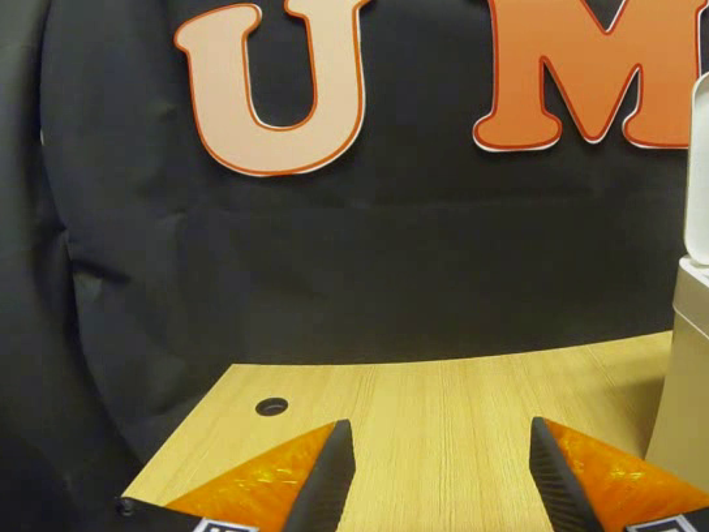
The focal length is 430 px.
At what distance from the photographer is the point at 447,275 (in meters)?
0.585

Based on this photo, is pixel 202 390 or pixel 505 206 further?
pixel 202 390

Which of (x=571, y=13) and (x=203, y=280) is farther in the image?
(x=203, y=280)

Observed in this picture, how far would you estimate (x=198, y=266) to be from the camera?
0.650 m

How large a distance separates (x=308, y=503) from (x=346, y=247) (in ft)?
1.680

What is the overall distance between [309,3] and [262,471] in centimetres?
56.8

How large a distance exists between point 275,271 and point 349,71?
34.5cm

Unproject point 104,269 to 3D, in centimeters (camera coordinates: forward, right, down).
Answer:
(57.9, -40.0, 1.0)

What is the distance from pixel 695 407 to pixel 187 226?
696 mm

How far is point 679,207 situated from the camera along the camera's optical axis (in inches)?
18.57

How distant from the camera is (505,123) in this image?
0.469 metres

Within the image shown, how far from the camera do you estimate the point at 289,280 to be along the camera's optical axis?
636mm

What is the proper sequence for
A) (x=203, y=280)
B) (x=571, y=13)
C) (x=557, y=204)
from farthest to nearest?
(x=203, y=280)
(x=557, y=204)
(x=571, y=13)

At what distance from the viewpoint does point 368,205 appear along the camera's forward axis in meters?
0.559

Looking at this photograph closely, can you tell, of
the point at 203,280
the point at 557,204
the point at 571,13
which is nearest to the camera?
the point at 571,13

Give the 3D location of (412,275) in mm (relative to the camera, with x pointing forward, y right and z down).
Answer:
(597, 83, 16)

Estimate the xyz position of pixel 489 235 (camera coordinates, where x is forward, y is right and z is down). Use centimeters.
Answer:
(54.6, 18.3, -4.7)

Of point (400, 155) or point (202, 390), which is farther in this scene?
point (202, 390)

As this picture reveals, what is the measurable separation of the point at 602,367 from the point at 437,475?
13.26 inches

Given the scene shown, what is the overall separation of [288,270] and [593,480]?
0.569 m

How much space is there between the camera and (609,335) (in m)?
0.587

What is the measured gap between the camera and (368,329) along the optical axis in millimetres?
652

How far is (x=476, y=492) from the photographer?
410 mm
